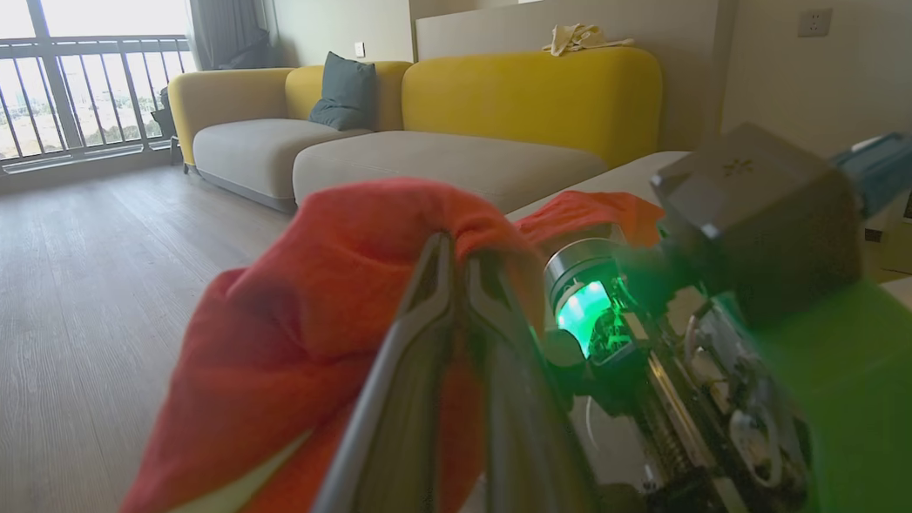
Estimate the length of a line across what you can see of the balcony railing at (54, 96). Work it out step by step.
True span ≈ 73.3 cm
Edges: (52, 38), (57, 158)
Span in the image = √((57 - 52)² + (158 - 38)²) = 120 px
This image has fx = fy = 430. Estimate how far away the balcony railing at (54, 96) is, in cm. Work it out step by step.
Depth = focal length · true span / span in the image = 430 · 73.3 / 120 = 262.7 cm
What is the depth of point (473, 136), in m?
1.641
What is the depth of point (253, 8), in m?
3.074
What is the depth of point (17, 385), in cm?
88.1
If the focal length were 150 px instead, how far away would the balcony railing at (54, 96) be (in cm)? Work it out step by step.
Depth = focal length · true span / span in the image = 150 · 73.3 / 120 = 91.6 cm
